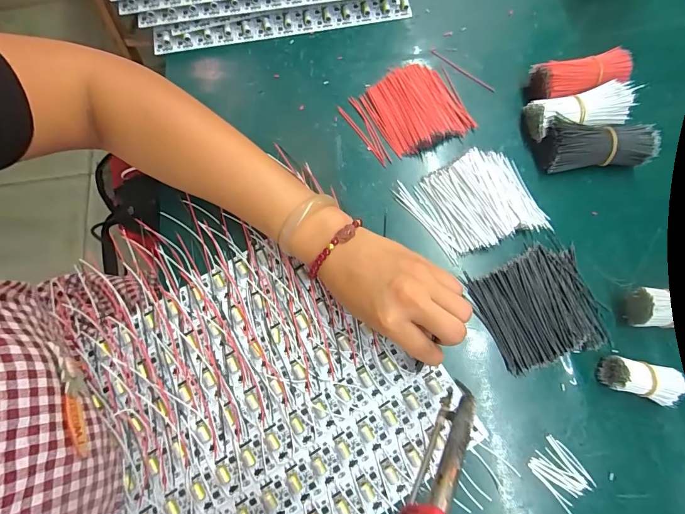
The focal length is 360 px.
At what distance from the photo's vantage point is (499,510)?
279 millimetres

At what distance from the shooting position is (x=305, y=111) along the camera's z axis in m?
0.377

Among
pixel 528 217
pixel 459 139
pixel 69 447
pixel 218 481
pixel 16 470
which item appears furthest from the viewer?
pixel 459 139

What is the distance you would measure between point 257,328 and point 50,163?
127.4 cm

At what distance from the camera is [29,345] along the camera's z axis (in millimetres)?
216

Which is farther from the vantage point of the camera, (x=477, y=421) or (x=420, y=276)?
(x=477, y=421)

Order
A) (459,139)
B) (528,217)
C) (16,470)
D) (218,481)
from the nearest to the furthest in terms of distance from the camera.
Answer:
(16,470), (218,481), (528,217), (459,139)

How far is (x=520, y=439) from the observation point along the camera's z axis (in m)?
0.291

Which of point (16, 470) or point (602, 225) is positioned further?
point (602, 225)

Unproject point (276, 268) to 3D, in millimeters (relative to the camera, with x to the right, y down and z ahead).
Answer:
(-61, 11, 332)

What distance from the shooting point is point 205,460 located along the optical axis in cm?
28.9

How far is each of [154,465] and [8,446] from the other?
0.403 feet

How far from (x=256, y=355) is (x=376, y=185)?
0.643ft

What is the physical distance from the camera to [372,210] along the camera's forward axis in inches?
13.69

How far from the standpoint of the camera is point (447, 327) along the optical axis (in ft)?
0.831

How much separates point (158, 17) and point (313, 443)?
45.8 centimetres

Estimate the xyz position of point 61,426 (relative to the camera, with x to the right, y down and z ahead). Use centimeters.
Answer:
(-17.1, 10.3, 21.7)

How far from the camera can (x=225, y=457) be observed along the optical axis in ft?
0.952

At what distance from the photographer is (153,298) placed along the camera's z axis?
317mm

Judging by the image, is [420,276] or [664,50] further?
[664,50]

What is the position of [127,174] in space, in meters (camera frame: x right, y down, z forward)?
(-0.392, -0.150, 0.651)

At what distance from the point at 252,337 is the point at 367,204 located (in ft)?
0.539

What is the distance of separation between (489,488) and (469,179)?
0.857 feet
